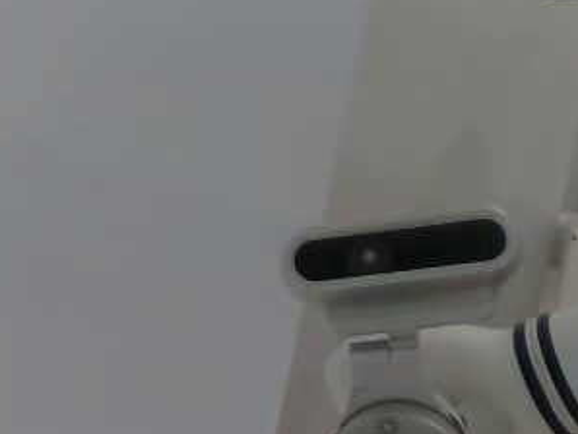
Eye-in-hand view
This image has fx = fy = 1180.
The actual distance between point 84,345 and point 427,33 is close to 1.21 m.
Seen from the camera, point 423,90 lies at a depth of 1.94 m.
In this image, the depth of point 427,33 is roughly 1.94 m.
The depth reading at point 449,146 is 1.93 m.
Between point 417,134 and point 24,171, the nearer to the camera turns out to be point 24,171.
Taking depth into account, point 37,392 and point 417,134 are 1.18 m apart.
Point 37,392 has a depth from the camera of 0.85 m.
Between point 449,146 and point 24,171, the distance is 1.17 m.
